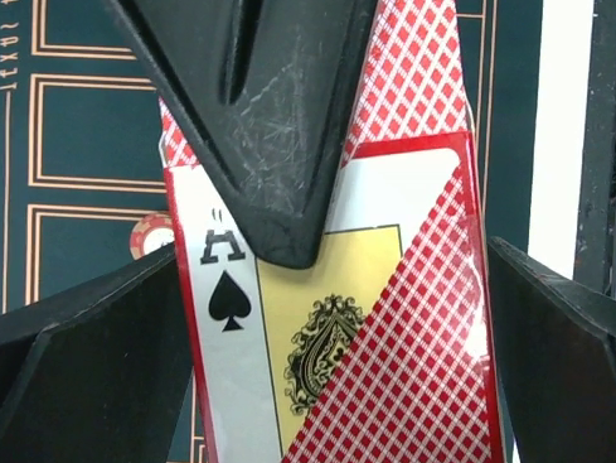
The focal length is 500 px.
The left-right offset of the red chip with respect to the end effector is 135 millimeters left.
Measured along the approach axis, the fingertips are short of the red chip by 102 millimeters.
